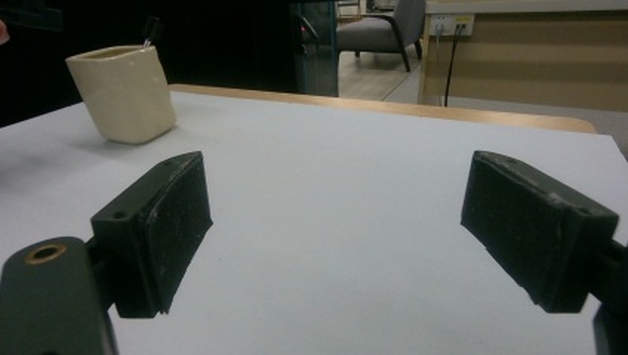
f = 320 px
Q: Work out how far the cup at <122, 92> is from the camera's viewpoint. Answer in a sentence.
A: The camera is separated from the cup at <122, 92> by 0.375 m.
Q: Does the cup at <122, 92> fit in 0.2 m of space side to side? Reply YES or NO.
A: YES.
